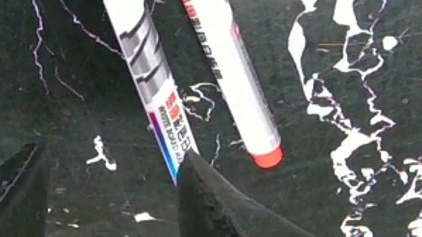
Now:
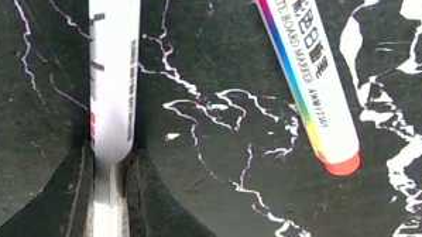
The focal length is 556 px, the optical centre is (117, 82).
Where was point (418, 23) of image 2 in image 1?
[347, 28]
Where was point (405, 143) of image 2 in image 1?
[345, 135]
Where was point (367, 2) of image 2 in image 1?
[307, 9]
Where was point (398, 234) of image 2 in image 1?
[345, 226]
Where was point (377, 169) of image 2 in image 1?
[323, 161]
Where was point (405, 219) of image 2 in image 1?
[350, 210]
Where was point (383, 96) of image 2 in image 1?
[324, 92]
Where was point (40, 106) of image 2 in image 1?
[44, 95]
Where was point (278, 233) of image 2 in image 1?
hidden
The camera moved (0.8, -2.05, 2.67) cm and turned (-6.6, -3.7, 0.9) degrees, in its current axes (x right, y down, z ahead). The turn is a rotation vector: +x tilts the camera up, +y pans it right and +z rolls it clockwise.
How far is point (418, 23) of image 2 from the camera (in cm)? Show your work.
Match in image 1: (347, 28)
Lens distortion: small
With the camera's turn undone = (347, 28) rotated by (6.6, 3.7, -0.9) degrees = (394, -44)
Parallax in y = -44 - 23 = -67 px
Pixels from centre = -44 - 82 = -126 px
Depth = (focal length * move down - pixels from centre * move ahead) / parallax = (556 * (-2.05) - (-126) * 2.67) / (-67) = (-1139.8 - (-336.42)) / (-67) = -803.38 / (-67) = 12.0 cm
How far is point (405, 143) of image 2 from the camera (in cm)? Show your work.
Match in image 1: (345, 135)
Lens distortion: small
With the camera's turn undone = (345, 135) rotated by (6.6, 3.7, -0.9) degrees = (387, 67)
Parallax in y = 67 - 143 = -76 px
Pixels from centre = 67 - 82 = -15 px
Depth = (focal length * move down - pixels from centre * move ahead) / parallax = (556 * (-2.05) - (-15) * 2.67) / (-76) = (-1139.8 - (-40.05)) / (-76) = -1099.75 / (-76) = 14.5 cm
